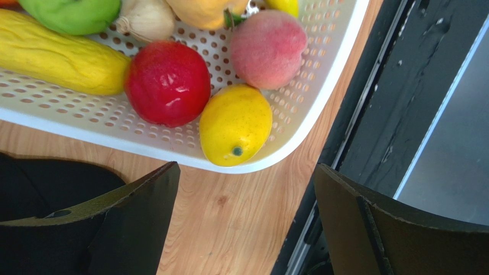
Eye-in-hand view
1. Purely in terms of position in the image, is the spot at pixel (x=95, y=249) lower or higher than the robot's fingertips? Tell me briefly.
In the image, the spot at pixel (x=95, y=249) appears lower than the robot's fingertips.
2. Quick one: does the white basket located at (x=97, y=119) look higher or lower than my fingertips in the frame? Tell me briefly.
The white basket located at (x=97, y=119) is higher in the frame.
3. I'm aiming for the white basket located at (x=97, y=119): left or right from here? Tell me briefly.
From what I can see, left.
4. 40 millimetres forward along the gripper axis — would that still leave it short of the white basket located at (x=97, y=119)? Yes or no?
Yes.
